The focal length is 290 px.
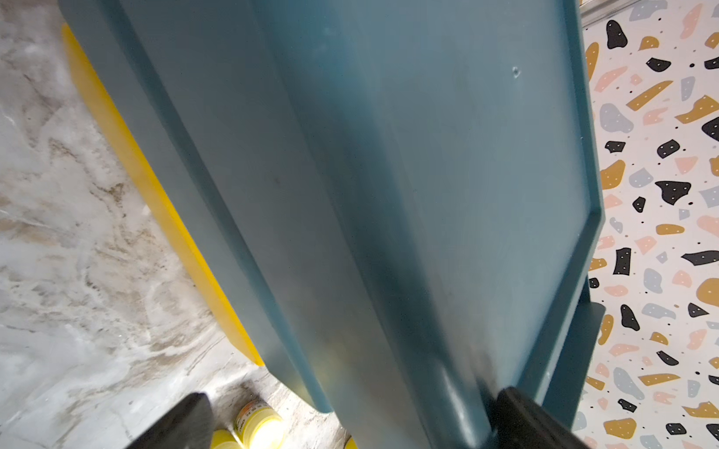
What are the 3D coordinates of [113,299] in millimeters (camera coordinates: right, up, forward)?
(-173, -50, 199)

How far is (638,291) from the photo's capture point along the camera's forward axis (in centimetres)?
57.2

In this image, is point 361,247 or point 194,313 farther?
point 194,313

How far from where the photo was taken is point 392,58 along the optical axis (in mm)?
68

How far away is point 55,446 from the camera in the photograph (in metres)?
0.17

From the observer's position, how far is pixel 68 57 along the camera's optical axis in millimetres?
193

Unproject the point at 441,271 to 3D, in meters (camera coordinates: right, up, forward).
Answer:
(0.021, -0.012, 0.077)

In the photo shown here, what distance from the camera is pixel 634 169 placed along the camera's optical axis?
0.55 meters

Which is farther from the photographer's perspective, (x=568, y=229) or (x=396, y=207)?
(x=568, y=229)

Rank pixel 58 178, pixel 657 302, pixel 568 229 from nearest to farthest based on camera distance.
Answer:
pixel 568 229, pixel 58 178, pixel 657 302

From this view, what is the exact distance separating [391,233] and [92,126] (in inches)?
9.55

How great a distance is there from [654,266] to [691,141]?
0.676 ft

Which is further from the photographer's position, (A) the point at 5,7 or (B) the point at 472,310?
(A) the point at 5,7

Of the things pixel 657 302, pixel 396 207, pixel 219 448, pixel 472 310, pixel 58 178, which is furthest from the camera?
pixel 657 302

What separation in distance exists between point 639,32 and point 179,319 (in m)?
0.78

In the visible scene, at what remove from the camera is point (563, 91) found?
0.16 metres

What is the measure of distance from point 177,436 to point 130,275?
0.18m

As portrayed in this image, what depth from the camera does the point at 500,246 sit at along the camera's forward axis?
10.3 centimetres

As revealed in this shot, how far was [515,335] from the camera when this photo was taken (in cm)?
10.6

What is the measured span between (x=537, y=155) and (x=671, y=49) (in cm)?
61.3

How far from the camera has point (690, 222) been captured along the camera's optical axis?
1.689ft

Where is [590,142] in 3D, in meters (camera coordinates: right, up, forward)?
(0.138, 0.046, 0.181)

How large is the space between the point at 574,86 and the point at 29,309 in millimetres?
345
